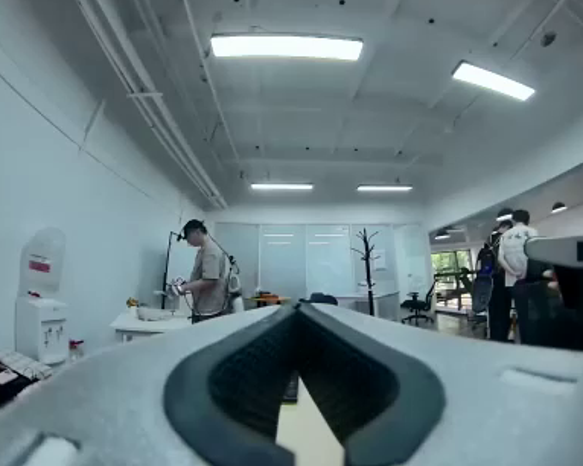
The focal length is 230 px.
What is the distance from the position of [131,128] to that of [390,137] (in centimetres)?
442.4

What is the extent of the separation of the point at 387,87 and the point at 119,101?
3.582 meters

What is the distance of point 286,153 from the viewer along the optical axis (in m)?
4.599

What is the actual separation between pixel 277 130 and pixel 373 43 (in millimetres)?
2284

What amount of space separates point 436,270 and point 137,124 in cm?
679.6

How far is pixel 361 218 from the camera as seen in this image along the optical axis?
5.544 meters

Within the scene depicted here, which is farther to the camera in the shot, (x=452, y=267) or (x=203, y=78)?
(x=452, y=267)

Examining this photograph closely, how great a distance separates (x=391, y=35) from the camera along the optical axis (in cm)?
195.2

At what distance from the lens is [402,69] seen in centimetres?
246.5

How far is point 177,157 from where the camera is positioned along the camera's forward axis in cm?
292.9

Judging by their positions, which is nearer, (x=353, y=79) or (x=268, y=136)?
(x=353, y=79)

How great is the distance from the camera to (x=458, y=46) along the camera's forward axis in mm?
1909

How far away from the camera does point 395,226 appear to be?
18.269 ft

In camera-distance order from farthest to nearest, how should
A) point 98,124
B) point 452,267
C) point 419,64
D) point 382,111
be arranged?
point 452,267 → point 382,111 → point 419,64 → point 98,124

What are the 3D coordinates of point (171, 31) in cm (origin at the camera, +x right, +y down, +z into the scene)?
(-132.9, -210.9, 173.5)

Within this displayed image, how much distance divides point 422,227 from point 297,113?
4.387 meters

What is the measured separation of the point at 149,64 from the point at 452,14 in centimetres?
361.6

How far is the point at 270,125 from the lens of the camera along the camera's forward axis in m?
3.803

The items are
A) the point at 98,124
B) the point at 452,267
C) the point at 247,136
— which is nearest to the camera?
the point at 98,124

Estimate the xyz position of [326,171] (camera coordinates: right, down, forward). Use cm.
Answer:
(86.4, -150.7, 546.4)

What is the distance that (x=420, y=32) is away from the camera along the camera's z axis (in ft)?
6.044

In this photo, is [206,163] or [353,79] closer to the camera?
[353,79]

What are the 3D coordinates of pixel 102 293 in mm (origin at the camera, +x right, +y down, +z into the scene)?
(-1924, 681, 2006)
